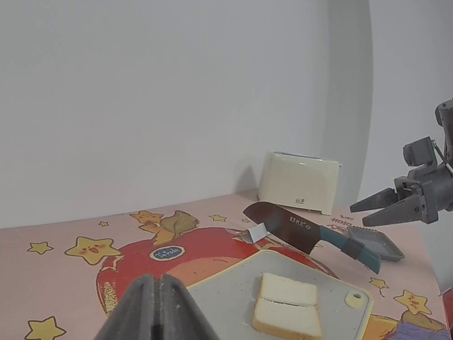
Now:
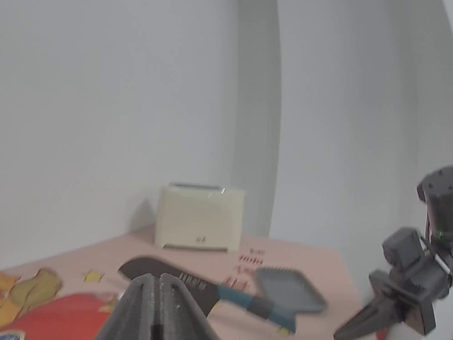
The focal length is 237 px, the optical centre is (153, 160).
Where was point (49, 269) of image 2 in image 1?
[182, 211]
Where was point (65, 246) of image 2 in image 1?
[190, 196]
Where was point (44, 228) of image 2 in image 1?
[178, 179]
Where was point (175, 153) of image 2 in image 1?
[275, 125]
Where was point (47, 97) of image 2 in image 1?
[185, 74]
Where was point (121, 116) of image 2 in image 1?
[236, 91]
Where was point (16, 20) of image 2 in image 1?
[160, 11]
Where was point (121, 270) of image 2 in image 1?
[244, 213]
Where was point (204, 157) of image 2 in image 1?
[298, 131]
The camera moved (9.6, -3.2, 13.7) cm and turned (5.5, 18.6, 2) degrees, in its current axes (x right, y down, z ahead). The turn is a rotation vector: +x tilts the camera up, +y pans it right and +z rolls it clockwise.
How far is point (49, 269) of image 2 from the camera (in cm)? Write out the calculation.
In image 1: (182, 211)
Lens distortion: too large to triangulate
Estimated depth: about 41.3 cm
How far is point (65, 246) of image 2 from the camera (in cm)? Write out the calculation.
In image 1: (190, 196)
Lens distortion: too large to triangulate
Estimated depth: about 49.9 cm
